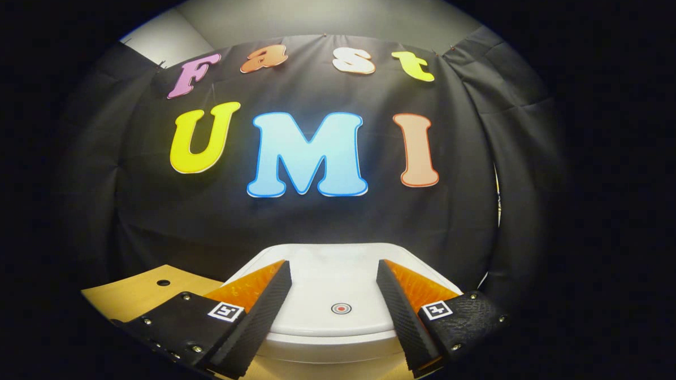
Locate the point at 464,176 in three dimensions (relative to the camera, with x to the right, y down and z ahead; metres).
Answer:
(0.480, -0.059, 0.557)

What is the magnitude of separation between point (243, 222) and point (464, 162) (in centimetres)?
80.1

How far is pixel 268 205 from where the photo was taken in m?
0.479

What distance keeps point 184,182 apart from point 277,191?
1.167ft

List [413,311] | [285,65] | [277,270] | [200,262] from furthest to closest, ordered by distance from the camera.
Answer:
[285,65]
[200,262]
[277,270]
[413,311]

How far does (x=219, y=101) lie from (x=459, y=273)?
120.2 cm

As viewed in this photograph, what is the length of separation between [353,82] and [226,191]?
0.617 meters

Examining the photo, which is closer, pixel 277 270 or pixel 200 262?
pixel 277 270

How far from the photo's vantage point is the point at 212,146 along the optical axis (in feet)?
1.534

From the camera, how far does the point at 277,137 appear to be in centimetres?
49.4

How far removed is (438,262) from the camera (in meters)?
0.528

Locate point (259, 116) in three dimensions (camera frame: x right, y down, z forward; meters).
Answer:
(-0.255, -0.271, 0.500)

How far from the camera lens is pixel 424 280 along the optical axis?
0.108m

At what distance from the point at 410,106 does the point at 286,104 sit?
450 mm

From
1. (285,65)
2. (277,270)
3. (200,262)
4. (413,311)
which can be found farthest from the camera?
(285,65)

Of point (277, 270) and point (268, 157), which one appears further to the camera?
point (268, 157)

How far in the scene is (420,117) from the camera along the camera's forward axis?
57.1cm

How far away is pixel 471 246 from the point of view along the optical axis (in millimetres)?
534

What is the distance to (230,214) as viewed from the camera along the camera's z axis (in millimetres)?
465

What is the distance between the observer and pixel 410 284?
0.106 metres

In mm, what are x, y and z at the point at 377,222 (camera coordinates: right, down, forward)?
(118, 110, 515)

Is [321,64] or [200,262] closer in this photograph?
[200,262]

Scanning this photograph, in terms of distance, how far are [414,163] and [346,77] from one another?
443 millimetres
